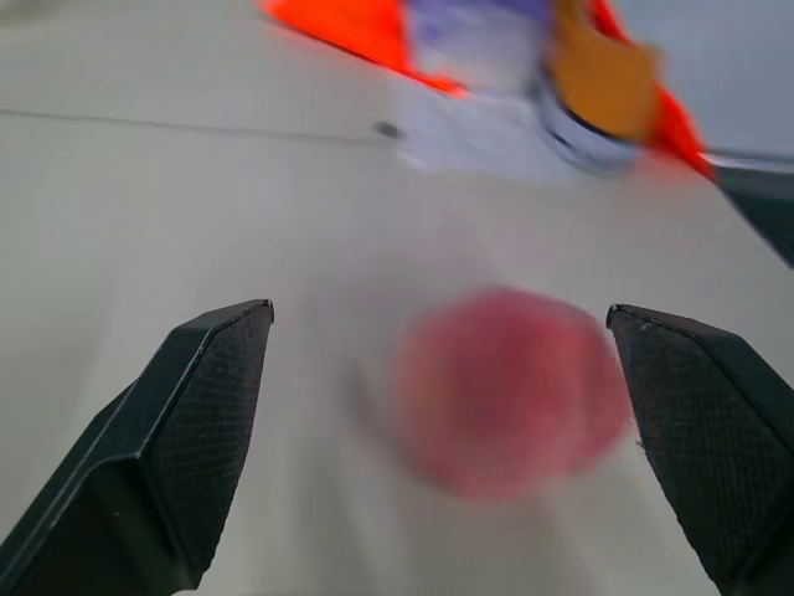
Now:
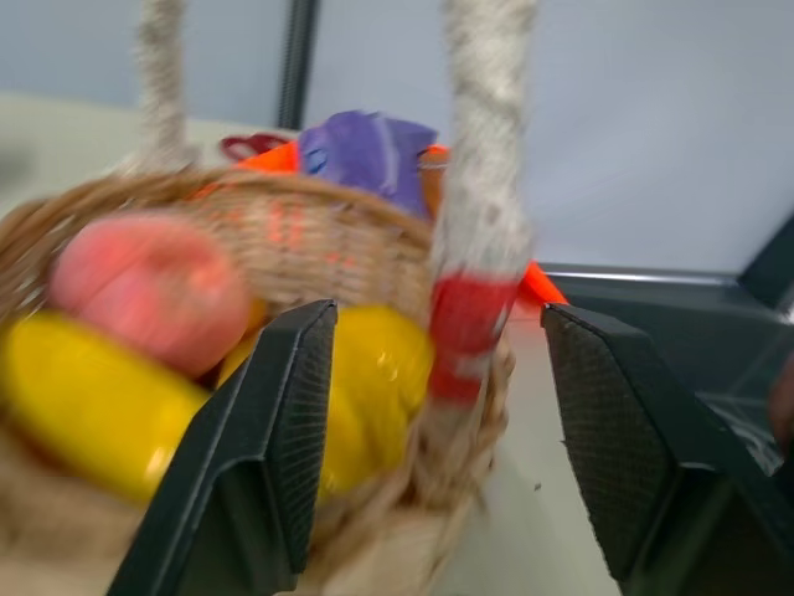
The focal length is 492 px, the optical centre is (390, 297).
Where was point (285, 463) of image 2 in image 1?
on the gripper
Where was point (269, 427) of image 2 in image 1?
on the gripper
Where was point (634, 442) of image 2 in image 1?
on the gripper
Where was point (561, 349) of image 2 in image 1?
on the gripper
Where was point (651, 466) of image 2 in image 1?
on the gripper
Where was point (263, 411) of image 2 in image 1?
on the gripper
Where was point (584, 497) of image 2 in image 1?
on the gripper
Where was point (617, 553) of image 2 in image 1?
on the gripper
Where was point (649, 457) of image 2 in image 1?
on the gripper
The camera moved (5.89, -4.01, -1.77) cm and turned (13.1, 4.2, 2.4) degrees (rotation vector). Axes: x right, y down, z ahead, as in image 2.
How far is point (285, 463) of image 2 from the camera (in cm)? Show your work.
Match in image 1: it moves with the camera, so can't triangulate
Depth ≈ 6.6 cm
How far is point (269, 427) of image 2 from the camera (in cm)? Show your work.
Match in image 1: it moves with the camera, so can't triangulate
Depth ≈ 6.3 cm
